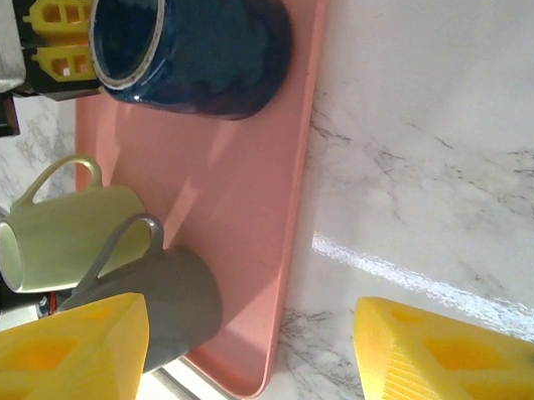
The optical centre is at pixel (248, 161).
Operator: With the camera at the origin and axes x right, y down, z forward, what are the coordinates of the dark blue mug in metres?
Robot: -0.027, -0.059, 0.189
